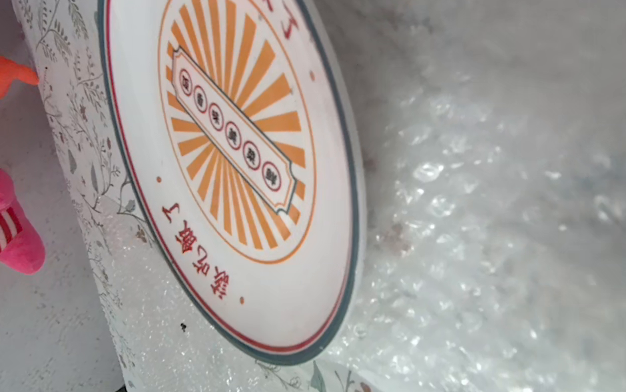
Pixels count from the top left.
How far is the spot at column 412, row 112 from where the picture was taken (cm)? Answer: 12.6 cm
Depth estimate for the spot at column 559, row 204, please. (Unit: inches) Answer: 4.1 in
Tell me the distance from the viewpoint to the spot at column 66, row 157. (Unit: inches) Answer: 17.5 in
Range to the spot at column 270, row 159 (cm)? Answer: 17.4 cm
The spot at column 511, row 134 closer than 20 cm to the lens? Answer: yep
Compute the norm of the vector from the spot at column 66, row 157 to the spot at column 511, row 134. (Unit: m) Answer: 0.448 m
